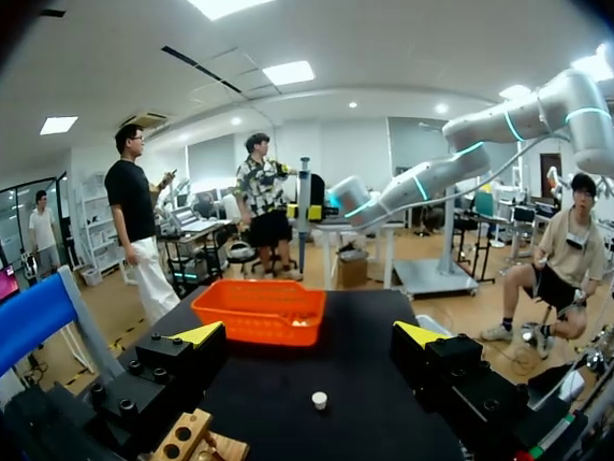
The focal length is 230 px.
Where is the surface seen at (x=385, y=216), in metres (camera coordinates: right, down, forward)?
(0.225, -0.041, 0.625)

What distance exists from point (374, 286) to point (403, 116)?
4246 mm

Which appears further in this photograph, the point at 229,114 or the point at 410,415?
the point at 229,114

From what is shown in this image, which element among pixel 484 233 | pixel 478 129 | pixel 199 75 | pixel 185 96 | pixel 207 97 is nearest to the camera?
pixel 478 129

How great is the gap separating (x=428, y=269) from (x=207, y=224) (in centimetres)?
239.1

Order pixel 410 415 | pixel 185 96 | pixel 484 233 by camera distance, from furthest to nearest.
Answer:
pixel 484 233 > pixel 185 96 > pixel 410 415

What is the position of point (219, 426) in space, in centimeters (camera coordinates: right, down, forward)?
(-13.4, 29.6, 23.2)

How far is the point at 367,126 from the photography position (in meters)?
4.718

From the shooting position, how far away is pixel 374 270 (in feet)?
8.482

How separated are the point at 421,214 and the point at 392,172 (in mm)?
1320

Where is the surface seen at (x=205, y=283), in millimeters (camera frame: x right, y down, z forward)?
(-1172, 598, 2400)

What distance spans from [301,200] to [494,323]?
6.233 ft

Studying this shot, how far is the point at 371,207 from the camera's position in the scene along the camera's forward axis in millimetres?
632

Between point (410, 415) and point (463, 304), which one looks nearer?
point (410, 415)

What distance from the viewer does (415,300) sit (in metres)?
1.843

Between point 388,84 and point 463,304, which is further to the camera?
point 388,84

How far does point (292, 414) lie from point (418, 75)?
3828mm

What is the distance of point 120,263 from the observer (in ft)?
8.067

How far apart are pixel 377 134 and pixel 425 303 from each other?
13.627 feet

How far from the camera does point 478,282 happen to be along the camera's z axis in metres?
1.893

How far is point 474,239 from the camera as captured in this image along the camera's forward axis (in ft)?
10.542

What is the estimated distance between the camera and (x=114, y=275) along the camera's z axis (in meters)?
2.828

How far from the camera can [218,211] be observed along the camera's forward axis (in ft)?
16.387
